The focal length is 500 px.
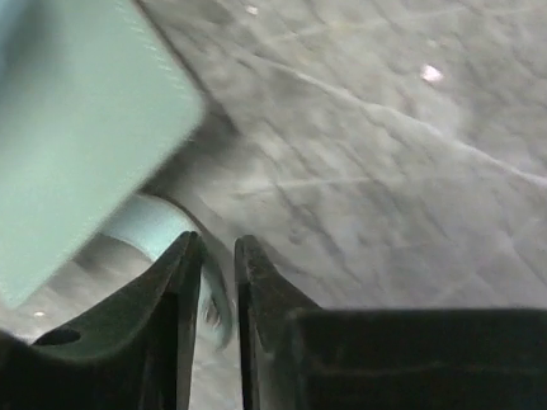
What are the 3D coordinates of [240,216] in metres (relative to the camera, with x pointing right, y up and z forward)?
(-0.010, -0.003, 0.155)

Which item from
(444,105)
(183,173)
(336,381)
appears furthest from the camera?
(183,173)

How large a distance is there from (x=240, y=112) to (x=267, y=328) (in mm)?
77

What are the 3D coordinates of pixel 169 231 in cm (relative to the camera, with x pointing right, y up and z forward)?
(-3.4, -0.9, 16.0)

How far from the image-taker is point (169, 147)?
0.139 metres

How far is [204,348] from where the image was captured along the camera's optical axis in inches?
7.17

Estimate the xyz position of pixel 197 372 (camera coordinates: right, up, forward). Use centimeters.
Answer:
(-2.9, -6.3, 18.8)

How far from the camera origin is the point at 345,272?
0.506 feet

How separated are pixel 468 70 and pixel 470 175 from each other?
0.090 ft

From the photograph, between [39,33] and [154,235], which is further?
[154,235]

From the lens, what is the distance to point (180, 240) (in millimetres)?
138

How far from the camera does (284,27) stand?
127mm

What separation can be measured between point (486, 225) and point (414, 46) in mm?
52

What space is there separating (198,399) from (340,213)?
99mm

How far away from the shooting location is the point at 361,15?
122 mm

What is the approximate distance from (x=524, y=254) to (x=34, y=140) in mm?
147

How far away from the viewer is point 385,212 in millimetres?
143

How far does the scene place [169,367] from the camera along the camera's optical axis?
8.6cm

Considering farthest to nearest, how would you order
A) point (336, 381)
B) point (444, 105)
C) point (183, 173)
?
point (183, 173) > point (444, 105) > point (336, 381)

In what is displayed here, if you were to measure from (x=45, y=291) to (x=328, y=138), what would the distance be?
0.421 feet

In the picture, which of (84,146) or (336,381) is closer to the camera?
(336,381)

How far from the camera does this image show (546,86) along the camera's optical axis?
12.0 centimetres
